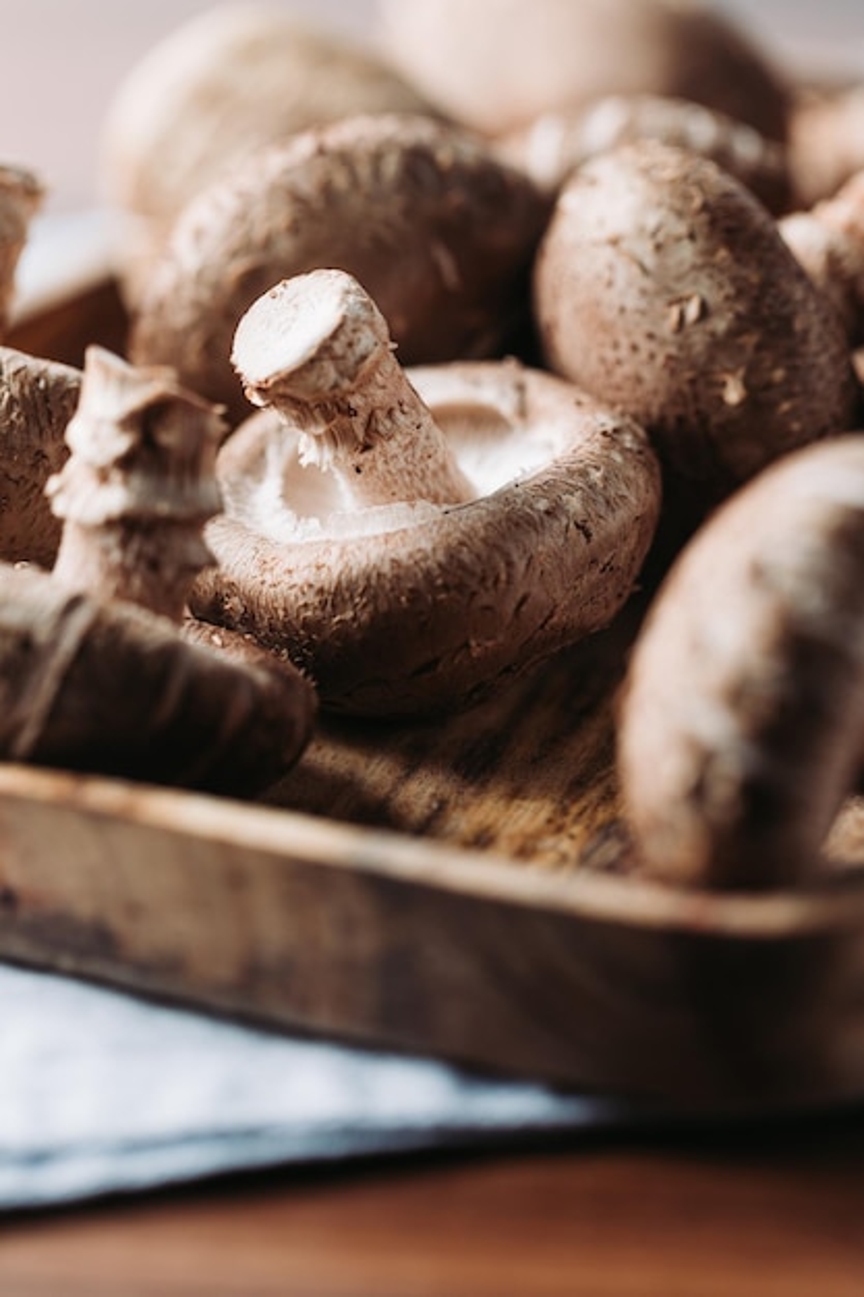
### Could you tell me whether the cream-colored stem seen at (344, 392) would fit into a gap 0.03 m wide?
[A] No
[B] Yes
B

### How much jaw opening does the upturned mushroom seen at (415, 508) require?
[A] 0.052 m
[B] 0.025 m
A

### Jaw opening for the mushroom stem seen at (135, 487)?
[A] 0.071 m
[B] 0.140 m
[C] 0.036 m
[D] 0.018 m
D

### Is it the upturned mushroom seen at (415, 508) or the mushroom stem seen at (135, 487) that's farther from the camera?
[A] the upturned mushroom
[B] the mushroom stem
A

